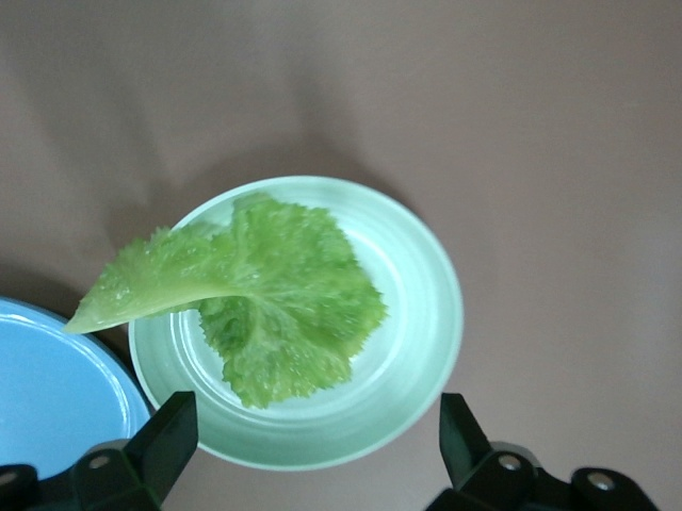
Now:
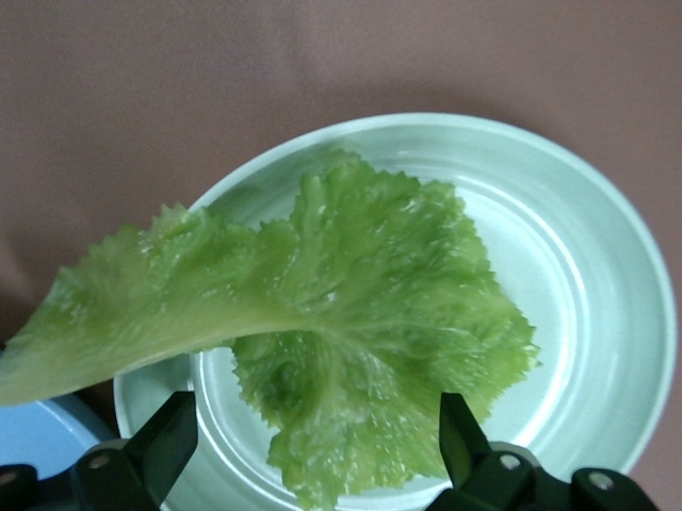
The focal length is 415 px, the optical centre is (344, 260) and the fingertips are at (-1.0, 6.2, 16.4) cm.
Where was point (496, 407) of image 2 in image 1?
[366, 344]
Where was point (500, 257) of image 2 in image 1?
[360, 252]
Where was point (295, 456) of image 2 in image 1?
[237, 371]
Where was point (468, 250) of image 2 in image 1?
[340, 248]
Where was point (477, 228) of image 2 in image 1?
[345, 235]
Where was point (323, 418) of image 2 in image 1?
[253, 347]
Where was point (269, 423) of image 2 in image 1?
[223, 358]
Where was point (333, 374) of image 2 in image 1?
[257, 321]
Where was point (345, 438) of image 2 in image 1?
[269, 363]
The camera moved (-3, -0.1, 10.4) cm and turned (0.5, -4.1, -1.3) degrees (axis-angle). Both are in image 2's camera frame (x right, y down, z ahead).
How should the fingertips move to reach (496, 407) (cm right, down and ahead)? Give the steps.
Match in image 1: (366, 344)
Lens distortion: small
Corrected for the turn = (366, 344) rotated by (-0.5, 4.1, 1.3) degrees = (394, 349)
Shift in x = 394 − 496 = -102 px
Pixels from centre = 394 − 344 = 50 px
Depth = (focal length × move right − pixels from centre × move ahead) / shift = (415 × (-3) − 50 × 10.4) / (-102) = (-1245 − 520) / (-102) = -1765 / (-102) = 17.3 cm
Right of the camera = (x − centre x) × depth / focal length = (496 − 344) × 17.3 / 415 = 6.3 cm
Down from the camera = (y − centre y) × depth / focal length = (407 − 260) × 17.3 / 415 = 6.1 cm
Offset = (right, down, depth) − fingertips = (6.3, 6.1, 17.3) − (-1.0, 6.2, 16.4) = (7.3, -0.1, 0.9) cm
If I closed now, would that point be between the fingertips? no
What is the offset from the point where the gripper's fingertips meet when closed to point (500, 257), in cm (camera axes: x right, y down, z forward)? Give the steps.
Match in image 1: (360, 252)
Lens distortion: small
Corrected for the turn = (360, 252) rotated by (-0.5, 4.1, 1.3) degrees = (390, 256)
Shift in x = 390 − 500 = -110 px
Pixels from centre = 390 − 344 = 46 px
Depth = (focal length × move right − pixels from centre × move ahead) / shift = (415 × (-3) − 46 × 10.4) / (-110) = (-1245 − 478.4) / (-110) = -1723.4 / (-110) = 15.7 cm
Right of the camera = (x − centre x) × depth / focal length = (500 − 344) × 15.7 / 415 = 5.9 cm
Down from the camera = (y − centre y) × depth / focal length = (257 − 260) × 15.7 / 415 = -0.1 cm
Offset = (right, down, depth) − fingertips = (5.9, -0.1, 15.7) − (-1.0, 6.2, 16.4) = (6.9, -6.3, -0.7) cm
If I closed now, would that point be between the fingertips? no
